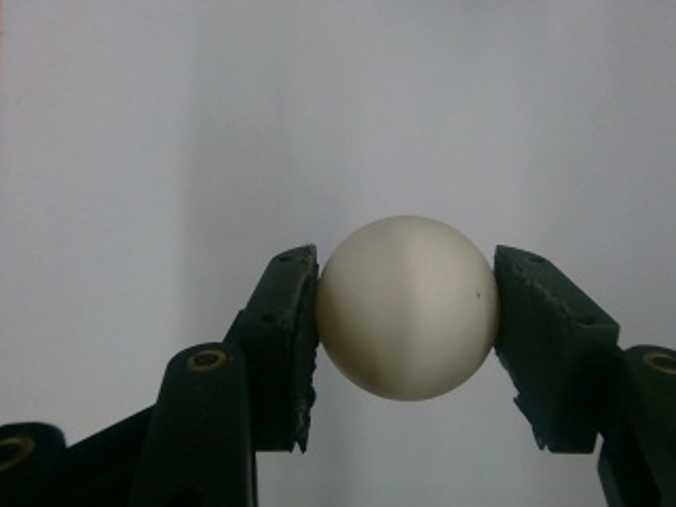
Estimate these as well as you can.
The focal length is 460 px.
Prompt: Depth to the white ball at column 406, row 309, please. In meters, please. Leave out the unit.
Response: 0.076

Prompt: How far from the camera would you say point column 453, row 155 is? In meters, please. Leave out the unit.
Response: 0.280

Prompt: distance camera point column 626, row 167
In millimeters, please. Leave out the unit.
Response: 255

